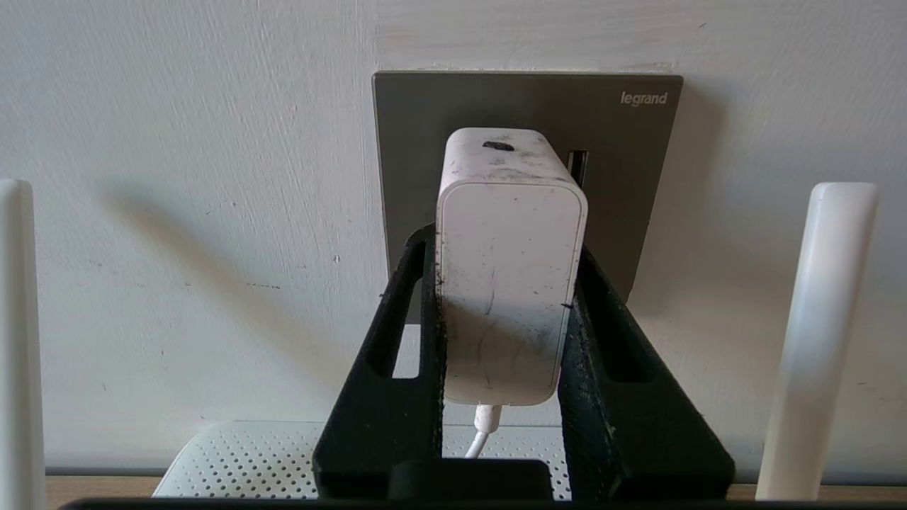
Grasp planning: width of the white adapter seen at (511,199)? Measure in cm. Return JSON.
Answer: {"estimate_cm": 2.9}
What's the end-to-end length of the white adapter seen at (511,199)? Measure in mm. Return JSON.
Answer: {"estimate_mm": 70}
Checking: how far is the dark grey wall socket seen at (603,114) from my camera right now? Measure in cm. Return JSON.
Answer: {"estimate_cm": 13.3}
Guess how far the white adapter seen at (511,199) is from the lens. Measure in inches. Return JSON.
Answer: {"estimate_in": 3.5}
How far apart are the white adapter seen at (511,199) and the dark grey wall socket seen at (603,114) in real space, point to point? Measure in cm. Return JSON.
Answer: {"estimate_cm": 6.1}
